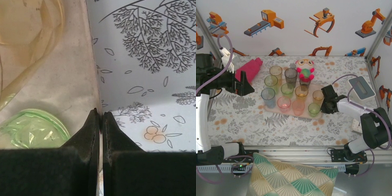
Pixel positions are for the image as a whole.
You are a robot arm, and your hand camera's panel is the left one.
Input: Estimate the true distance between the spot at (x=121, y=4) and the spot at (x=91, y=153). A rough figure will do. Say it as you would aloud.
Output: nine centimetres
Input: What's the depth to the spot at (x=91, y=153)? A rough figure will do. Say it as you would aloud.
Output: eight centimetres
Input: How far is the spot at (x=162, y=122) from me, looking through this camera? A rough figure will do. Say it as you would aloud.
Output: fifteen centimetres
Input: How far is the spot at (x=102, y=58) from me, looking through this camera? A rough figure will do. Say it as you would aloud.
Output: fourteen centimetres
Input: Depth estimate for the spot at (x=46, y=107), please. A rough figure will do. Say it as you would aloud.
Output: sixteen centimetres
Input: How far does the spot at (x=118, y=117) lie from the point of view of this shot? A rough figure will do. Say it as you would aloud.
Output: sixteen centimetres
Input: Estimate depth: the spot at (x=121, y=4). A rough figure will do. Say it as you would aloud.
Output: twelve centimetres
